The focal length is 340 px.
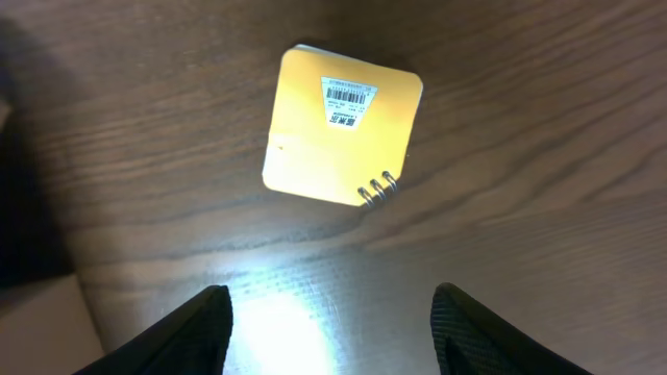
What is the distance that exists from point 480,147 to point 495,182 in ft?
0.083

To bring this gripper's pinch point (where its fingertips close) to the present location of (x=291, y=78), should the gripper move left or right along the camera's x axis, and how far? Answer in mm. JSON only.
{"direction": "left", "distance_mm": 21}

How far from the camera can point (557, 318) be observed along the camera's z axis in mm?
233

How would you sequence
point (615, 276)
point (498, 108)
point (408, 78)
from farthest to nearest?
point (615, 276) → point (498, 108) → point (408, 78)

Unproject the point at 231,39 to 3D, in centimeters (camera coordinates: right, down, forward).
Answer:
(-5.8, -8.7, 19.8)

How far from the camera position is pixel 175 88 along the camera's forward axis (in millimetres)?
202

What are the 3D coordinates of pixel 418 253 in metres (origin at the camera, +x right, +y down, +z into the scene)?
(0.058, 0.045, 0.223)

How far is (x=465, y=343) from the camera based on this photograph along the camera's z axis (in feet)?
0.239

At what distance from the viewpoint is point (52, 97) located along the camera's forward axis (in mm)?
201

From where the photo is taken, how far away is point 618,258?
227 millimetres

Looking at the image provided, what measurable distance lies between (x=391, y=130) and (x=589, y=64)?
0.436 ft

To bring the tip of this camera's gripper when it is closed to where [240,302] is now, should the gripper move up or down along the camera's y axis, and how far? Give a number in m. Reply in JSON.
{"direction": "down", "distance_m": 0.043}

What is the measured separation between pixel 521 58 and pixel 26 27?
0.293m

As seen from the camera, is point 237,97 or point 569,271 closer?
point 237,97

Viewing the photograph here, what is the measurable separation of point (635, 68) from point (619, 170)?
0.063 metres

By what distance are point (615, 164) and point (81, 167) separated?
33.9 cm

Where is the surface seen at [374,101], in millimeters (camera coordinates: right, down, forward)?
(25, -47, 188)

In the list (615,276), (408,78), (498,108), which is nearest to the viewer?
(408,78)

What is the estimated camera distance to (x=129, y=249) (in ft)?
0.713

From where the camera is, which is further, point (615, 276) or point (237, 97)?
point (615, 276)

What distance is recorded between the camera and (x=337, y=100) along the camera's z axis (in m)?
0.187

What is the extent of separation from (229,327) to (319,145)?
11.6 centimetres

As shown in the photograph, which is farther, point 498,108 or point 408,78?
point 498,108

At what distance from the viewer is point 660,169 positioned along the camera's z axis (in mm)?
218

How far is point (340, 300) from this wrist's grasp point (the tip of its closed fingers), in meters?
0.139

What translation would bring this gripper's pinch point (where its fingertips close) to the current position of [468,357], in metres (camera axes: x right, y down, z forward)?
(0.030, 0.002, -0.022)

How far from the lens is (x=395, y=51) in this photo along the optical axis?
202 mm
